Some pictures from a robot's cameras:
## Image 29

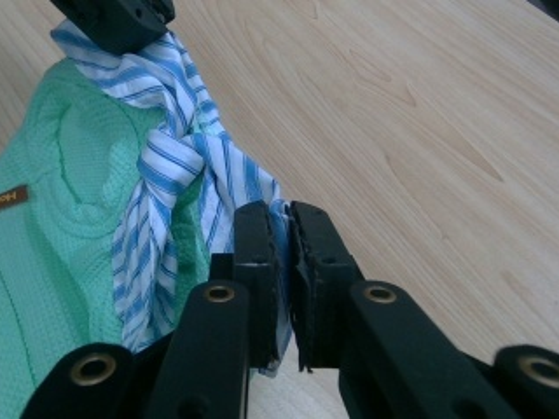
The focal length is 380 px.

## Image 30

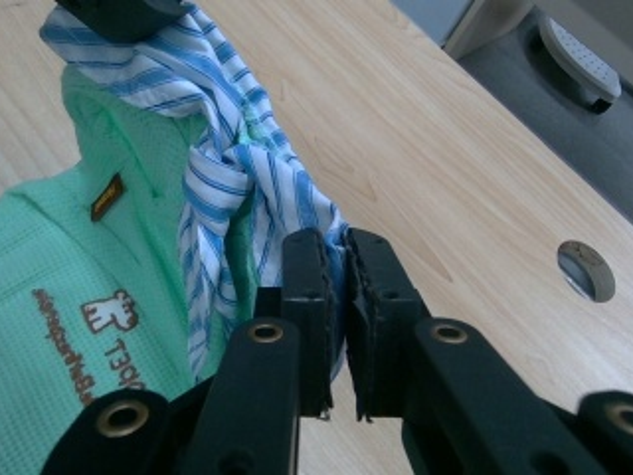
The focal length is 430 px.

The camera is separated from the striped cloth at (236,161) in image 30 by 9.9 centimeters.
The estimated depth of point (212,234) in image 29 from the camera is 9.7 centimeters.
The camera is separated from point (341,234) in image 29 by 20.4 centimeters.
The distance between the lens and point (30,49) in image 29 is 22.1 centimeters.
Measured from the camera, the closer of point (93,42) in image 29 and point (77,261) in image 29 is point (93,42) in image 29.
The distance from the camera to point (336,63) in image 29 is 26.5 centimeters.
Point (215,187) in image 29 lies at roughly 9.8 centimeters from the camera.
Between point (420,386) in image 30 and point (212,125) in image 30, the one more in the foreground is point (420,386) in image 30.
